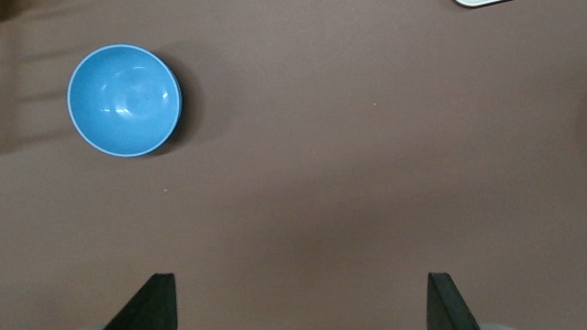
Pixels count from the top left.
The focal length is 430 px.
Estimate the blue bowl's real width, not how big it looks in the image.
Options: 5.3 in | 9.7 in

5.3 in

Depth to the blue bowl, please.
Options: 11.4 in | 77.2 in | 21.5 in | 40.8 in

21.5 in

